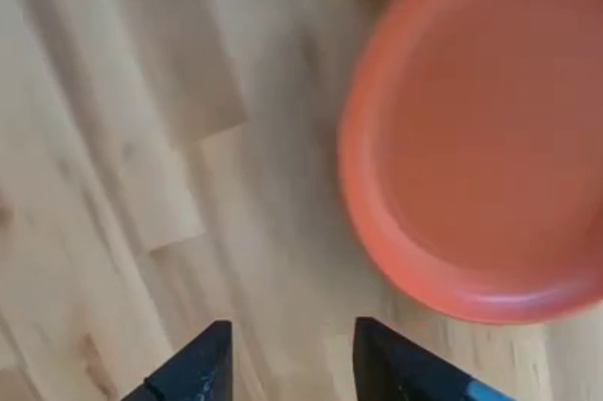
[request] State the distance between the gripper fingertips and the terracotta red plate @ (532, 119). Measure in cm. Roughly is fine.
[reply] 22 cm
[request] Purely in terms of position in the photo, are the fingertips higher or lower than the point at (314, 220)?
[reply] lower
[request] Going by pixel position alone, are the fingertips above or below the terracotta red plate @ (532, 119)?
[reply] below
